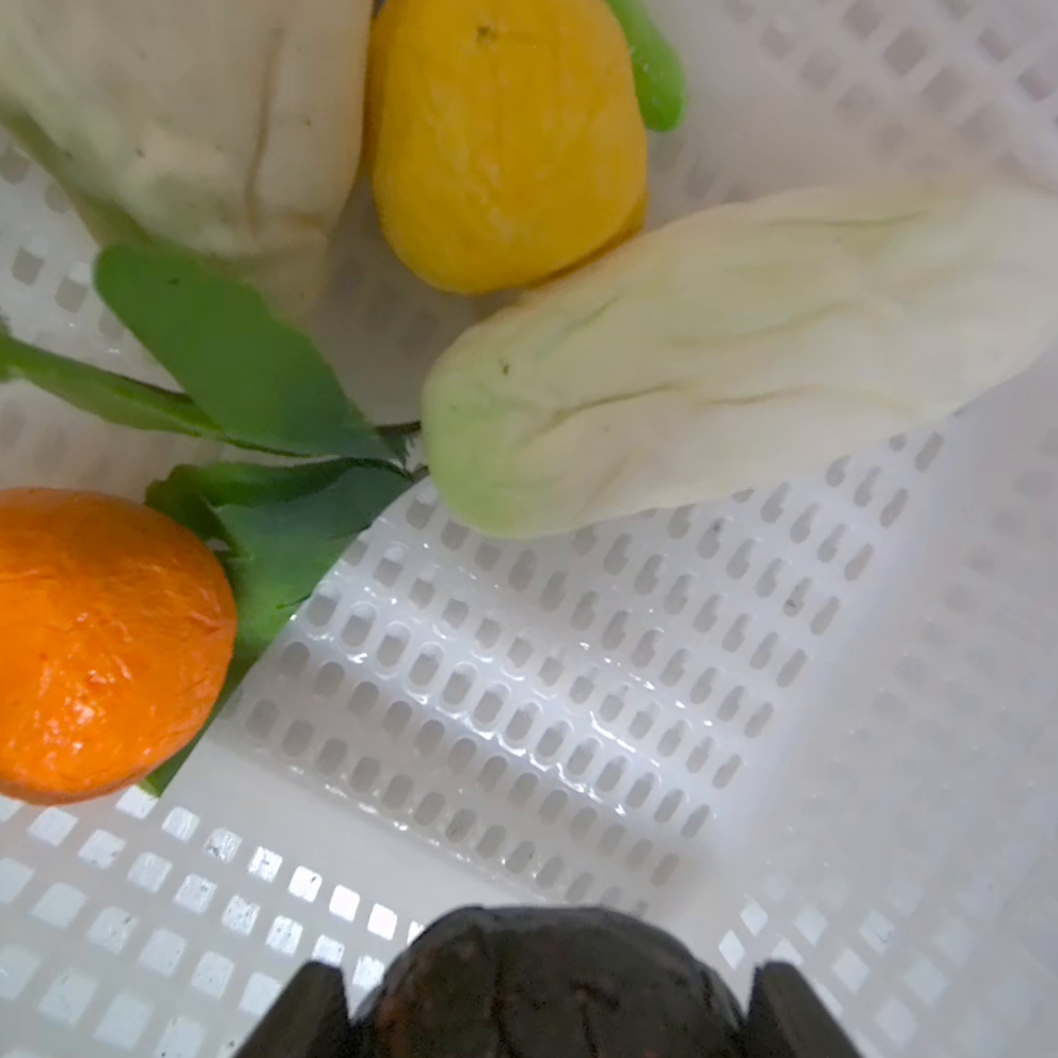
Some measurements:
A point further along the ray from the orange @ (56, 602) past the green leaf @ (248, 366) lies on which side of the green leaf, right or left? Right.
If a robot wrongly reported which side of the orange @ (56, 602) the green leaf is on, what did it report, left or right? Left.
